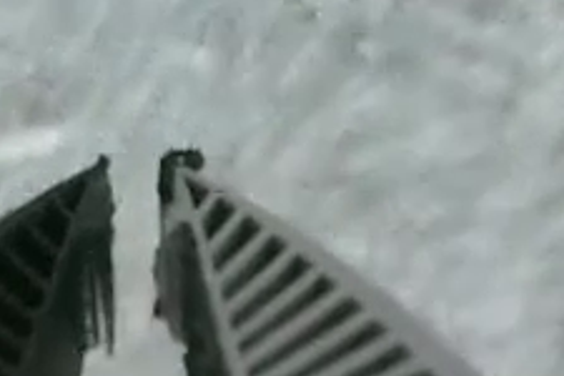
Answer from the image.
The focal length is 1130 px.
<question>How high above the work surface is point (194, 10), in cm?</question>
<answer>Around 0.0cm</answer>
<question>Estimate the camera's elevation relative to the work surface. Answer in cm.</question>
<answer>Around 16.8cm</answer>
